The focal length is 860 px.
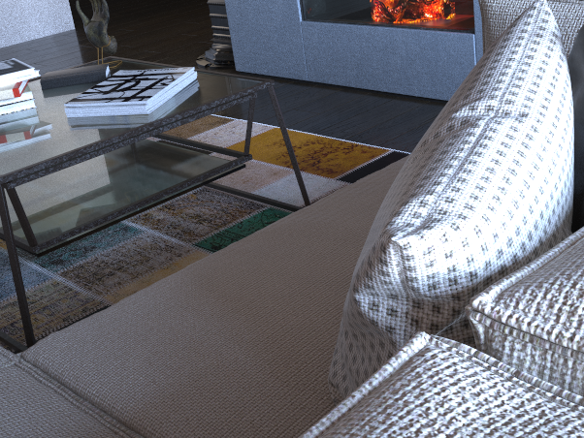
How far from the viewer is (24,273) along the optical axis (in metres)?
2.28

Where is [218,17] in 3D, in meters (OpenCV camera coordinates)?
(-0.36, -0.99, 4.22)

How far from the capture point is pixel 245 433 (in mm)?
938

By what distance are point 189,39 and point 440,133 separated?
4.30 m

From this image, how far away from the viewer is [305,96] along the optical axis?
352 cm

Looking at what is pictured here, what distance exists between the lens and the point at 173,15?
5738 millimetres

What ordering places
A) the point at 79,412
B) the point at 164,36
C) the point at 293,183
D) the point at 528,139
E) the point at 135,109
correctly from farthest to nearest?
the point at 164,36
the point at 293,183
the point at 135,109
the point at 79,412
the point at 528,139

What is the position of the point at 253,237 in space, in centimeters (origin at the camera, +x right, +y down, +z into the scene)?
(-6, 3, 142)

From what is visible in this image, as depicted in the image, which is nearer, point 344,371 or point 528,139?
point 528,139

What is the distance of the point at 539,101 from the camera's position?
0.81 m

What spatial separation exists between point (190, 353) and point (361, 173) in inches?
62.5

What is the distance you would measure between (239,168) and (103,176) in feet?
1.22

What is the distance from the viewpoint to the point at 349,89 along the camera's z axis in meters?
3.53

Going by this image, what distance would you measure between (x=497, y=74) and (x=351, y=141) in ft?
6.71

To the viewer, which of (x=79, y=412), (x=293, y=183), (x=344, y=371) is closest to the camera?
(x=344, y=371)

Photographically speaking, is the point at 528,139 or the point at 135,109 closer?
the point at 528,139

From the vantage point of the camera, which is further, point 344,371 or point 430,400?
point 344,371

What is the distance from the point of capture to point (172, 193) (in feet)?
6.91

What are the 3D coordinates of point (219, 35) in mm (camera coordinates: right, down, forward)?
(-358, -912, 4260)

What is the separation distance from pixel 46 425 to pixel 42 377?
14 centimetres

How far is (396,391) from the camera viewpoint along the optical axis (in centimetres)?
51

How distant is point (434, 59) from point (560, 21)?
1.54 metres

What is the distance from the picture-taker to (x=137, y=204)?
6.71 feet
